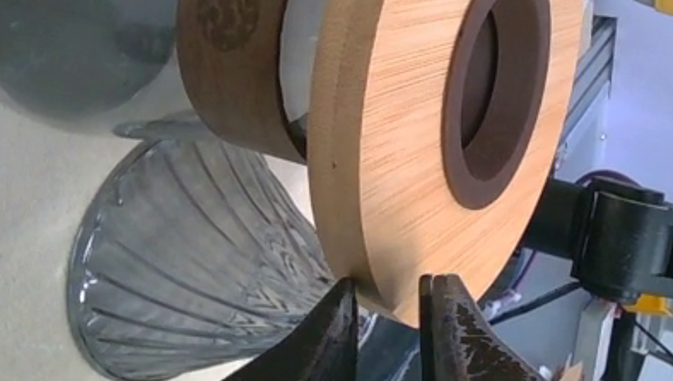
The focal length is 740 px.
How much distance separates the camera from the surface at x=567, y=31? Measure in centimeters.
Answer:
~19.5 cm
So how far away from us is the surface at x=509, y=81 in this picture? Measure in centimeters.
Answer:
~18.4 cm
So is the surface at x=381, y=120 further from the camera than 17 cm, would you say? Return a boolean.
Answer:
false
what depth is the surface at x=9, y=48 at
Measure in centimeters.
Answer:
~22.7 cm
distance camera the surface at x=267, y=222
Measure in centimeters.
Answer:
~34.8 cm
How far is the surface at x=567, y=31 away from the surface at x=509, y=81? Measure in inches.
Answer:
~1.1 in
